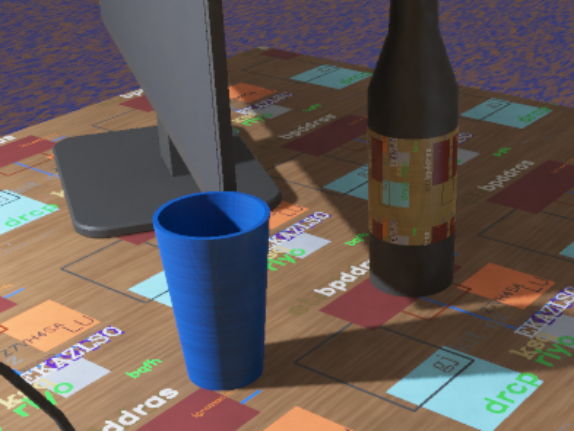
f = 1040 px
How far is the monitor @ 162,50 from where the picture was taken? 77.2 cm
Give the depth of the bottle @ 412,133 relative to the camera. 66.4 cm
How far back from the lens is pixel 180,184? 88.8 cm
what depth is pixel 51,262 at 78.9 cm
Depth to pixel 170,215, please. 61.4 cm
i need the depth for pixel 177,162 90.1 cm
